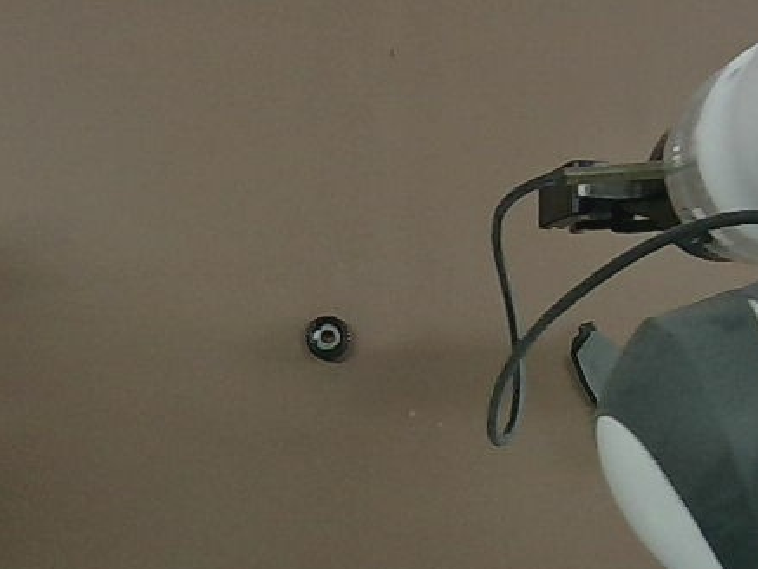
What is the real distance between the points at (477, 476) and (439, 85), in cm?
29.2
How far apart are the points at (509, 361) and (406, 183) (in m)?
0.155
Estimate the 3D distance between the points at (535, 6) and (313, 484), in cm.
39.9
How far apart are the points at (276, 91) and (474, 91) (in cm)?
15.0
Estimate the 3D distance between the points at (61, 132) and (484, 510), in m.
0.421
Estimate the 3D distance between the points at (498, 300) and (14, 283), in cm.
35.8
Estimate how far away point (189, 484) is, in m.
0.857
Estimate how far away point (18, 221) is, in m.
0.885
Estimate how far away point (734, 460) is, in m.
0.360
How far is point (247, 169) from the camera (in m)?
0.893
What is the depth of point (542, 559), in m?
0.855
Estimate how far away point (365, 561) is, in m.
0.853
